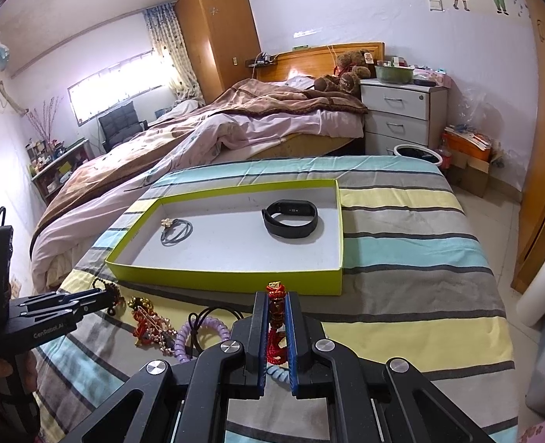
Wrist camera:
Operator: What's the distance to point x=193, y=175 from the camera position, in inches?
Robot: Roughly 18.9in.
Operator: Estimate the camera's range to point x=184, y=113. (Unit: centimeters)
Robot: The depth is 237.8cm.
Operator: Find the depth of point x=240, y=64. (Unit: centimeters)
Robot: It's 211.4cm away.
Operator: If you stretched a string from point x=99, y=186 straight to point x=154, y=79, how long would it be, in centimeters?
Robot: approx 243.7cm
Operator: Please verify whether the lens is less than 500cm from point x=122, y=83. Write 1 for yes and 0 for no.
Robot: 1
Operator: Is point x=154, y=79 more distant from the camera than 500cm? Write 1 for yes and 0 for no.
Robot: 0
